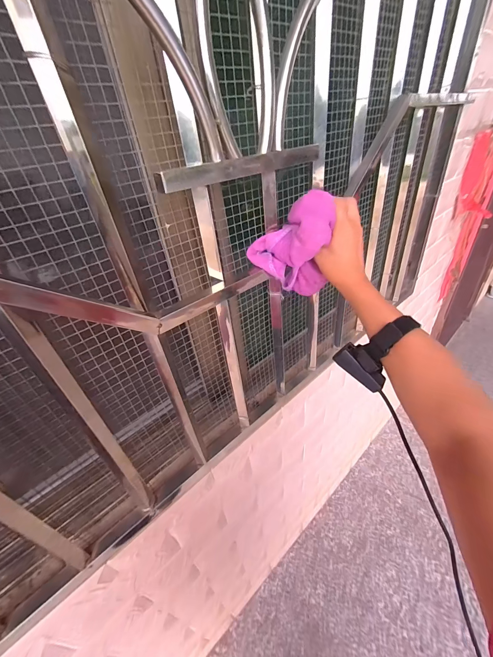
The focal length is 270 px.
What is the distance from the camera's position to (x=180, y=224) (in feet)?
1.083

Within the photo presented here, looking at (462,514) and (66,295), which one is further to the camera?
(66,295)

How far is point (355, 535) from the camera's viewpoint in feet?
4.003

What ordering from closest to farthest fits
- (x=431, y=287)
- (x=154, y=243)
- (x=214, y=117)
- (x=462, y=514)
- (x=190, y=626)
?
(x=462, y=514)
(x=214, y=117)
(x=154, y=243)
(x=190, y=626)
(x=431, y=287)

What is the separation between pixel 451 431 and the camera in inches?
10.07

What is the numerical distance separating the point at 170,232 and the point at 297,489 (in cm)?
98.4

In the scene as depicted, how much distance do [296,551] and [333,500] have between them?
11.50 inches

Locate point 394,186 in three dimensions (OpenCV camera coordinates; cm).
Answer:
(35.5, -34.2, 63.9)

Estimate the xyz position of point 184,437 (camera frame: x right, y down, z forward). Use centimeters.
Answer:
(-11.9, 21.0, 51.1)

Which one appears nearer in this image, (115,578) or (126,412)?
(126,412)

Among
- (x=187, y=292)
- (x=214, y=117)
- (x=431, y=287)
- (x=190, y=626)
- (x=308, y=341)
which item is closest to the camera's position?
(x=214, y=117)

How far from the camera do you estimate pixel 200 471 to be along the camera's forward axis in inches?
20.01

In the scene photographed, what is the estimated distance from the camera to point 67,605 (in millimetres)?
402

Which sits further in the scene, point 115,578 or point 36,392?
point 115,578

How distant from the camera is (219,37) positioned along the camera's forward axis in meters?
0.278

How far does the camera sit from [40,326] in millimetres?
264

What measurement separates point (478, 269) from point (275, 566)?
2.148 meters

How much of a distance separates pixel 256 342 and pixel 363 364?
0.714 ft

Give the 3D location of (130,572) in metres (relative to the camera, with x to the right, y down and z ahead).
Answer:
(-0.208, 0.436, 0.475)

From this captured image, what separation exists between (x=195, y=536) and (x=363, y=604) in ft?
3.159

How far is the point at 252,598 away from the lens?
3.560ft

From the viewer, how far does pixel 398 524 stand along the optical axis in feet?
4.003

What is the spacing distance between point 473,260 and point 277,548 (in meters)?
2.049
